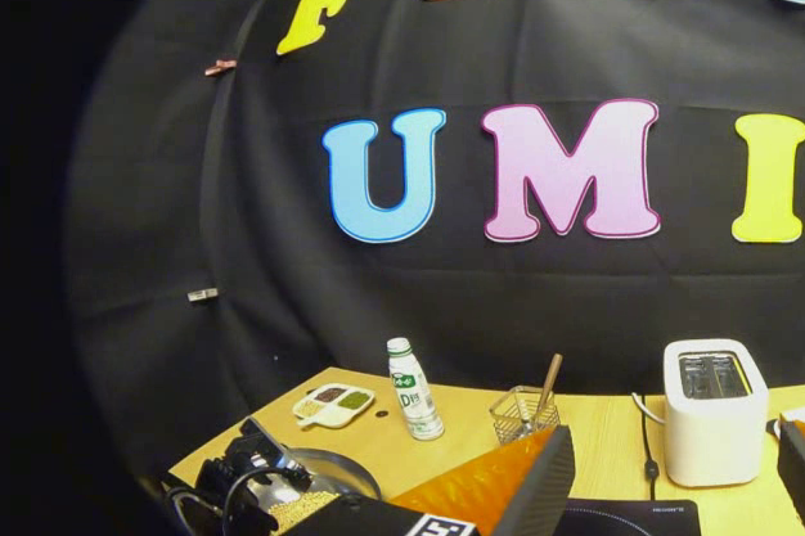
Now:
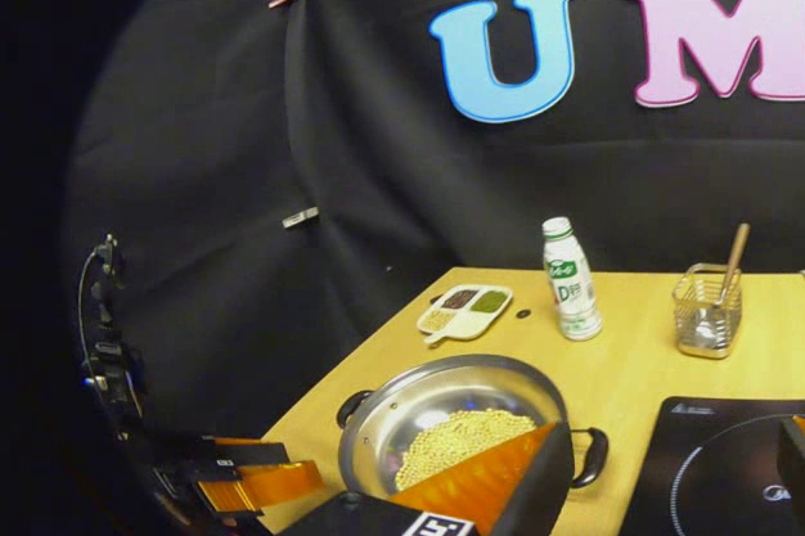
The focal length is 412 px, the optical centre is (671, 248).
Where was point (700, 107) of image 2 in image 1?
[540, 243]
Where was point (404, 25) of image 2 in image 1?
[304, 129]
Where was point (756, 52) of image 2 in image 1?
[591, 191]
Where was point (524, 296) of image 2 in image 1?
[383, 398]
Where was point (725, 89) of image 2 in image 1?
[563, 227]
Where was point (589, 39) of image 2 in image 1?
[450, 170]
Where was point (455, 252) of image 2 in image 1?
[331, 352]
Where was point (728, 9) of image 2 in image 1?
[569, 149]
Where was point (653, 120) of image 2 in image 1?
[500, 253]
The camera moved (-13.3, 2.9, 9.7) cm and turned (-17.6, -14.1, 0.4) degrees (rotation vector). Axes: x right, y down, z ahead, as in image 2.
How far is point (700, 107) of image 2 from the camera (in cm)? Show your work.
In image 1: (540, 243)
Lens distortion: too large to triangulate
Depth ~ 76.5 cm
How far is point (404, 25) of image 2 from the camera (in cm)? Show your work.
In image 1: (304, 129)
Lens distortion: too large to triangulate
Depth ~ 66.2 cm
